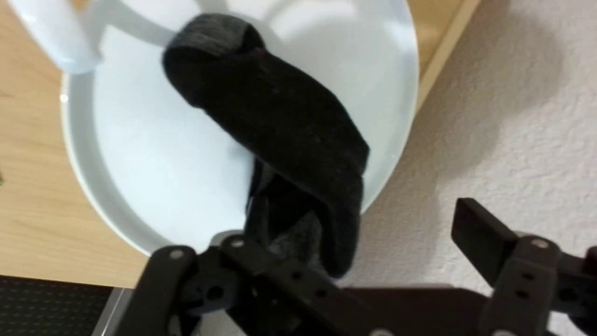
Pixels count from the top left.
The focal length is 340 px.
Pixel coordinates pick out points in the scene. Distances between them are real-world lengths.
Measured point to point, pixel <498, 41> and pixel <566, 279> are 38 cm apart.
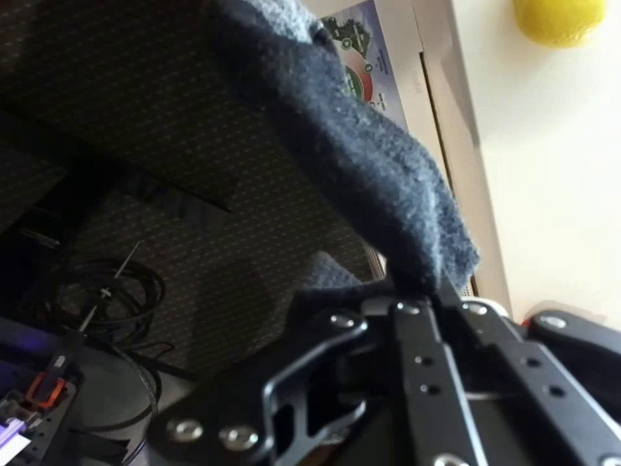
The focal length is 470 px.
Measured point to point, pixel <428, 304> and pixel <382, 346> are 2 cm apart.
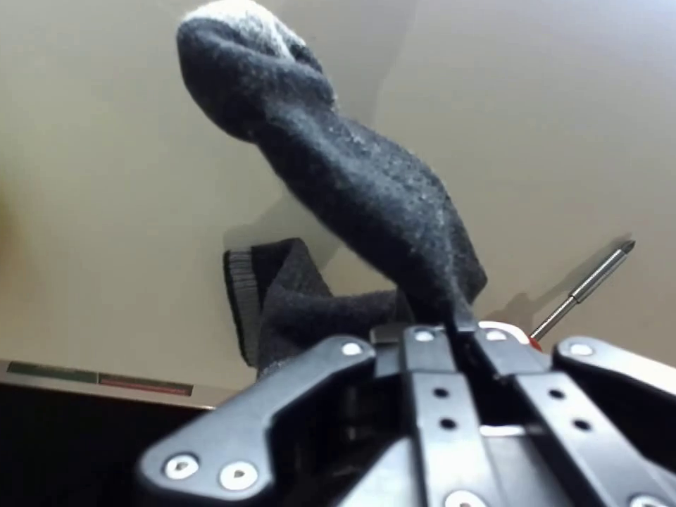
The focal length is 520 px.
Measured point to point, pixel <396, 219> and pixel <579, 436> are 7 cm apart.
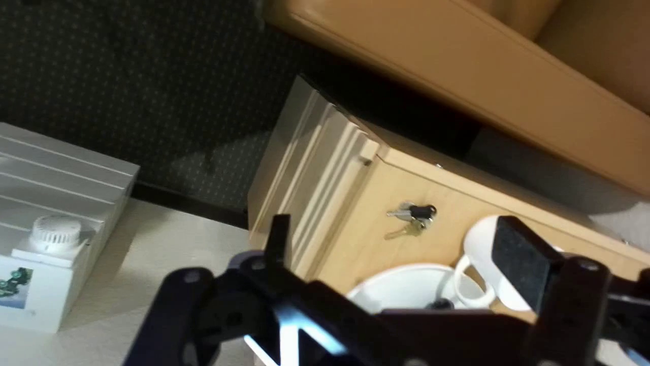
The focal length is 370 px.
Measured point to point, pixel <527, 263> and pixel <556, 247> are 56 cm apart.
